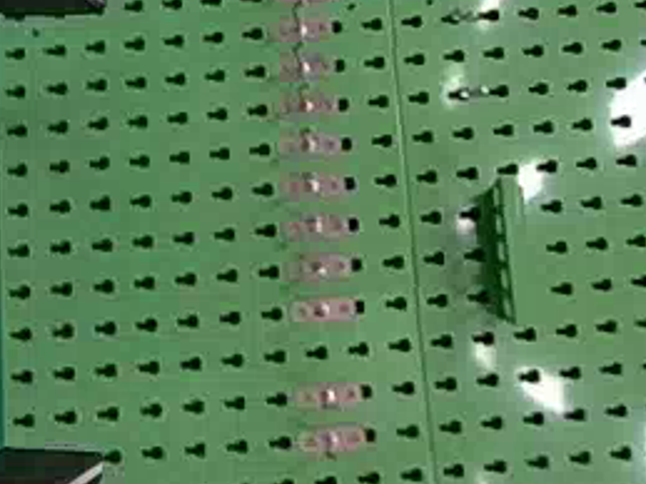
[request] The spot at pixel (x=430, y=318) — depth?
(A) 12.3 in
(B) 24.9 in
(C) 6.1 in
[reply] (B)
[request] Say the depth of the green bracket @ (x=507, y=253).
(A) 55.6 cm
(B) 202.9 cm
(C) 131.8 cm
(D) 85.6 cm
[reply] (A)
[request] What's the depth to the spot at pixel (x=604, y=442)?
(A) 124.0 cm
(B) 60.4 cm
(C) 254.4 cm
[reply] (B)
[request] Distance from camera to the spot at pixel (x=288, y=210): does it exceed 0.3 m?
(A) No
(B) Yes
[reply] (B)
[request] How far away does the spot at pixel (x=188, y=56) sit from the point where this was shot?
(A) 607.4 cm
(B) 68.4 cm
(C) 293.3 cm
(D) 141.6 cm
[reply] (B)
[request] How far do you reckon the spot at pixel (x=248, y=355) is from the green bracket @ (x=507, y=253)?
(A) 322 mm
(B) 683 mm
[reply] (A)
